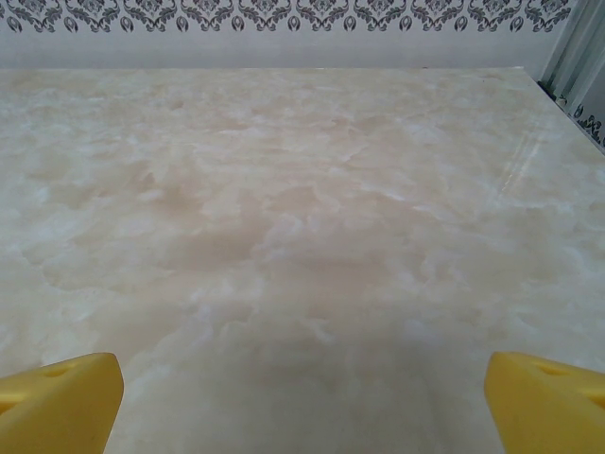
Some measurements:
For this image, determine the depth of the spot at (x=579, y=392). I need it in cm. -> 6.9
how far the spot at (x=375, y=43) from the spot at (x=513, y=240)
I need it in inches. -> 11.0
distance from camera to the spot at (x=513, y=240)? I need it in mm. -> 238
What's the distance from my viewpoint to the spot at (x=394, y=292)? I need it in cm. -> 21.1
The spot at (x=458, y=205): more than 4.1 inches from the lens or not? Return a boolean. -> True
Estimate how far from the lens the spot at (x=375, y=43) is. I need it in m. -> 0.409
